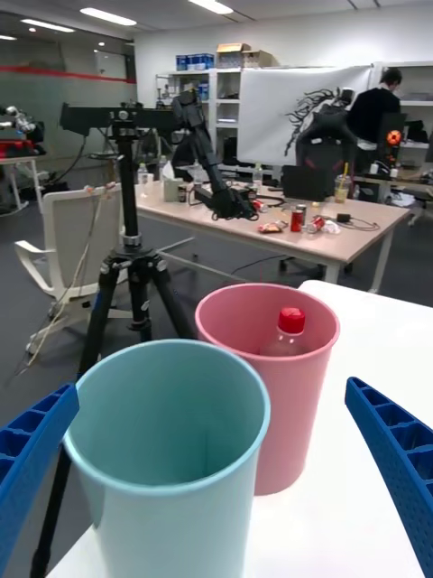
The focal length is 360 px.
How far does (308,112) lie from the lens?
5.60 meters

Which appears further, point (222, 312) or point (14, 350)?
point (14, 350)

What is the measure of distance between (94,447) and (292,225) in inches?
60.39

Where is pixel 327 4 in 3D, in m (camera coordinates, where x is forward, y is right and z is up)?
(5.431, 1.735, 4.419)

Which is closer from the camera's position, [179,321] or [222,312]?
[222,312]

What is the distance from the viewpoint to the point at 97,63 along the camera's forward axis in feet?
23.20

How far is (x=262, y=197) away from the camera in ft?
7.78

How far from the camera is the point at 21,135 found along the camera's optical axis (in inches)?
189.33

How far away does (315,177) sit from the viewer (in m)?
2.20

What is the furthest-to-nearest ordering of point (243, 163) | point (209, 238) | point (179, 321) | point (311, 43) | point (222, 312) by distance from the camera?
point (243, 163) > point (311, 43) > point (209, 238) > point (179, 321) > point (222, 312)

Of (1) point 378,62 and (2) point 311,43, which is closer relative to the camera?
(1) point 378,62

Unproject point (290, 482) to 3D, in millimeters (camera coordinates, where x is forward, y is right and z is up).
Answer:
(455, 98, -248)

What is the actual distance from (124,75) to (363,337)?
849.1 cm

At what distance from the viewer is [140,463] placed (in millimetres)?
385

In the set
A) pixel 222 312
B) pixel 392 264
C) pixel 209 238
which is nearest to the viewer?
pixel 222 312

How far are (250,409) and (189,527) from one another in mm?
112

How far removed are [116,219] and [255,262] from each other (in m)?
1.66

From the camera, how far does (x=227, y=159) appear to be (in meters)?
7.35

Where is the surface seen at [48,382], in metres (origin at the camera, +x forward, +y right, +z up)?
(1.829, -0.865, -0.476)

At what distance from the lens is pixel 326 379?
0.64m

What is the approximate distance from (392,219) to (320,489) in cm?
183.5

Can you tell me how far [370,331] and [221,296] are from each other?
46.7cm

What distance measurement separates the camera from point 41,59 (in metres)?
6.37
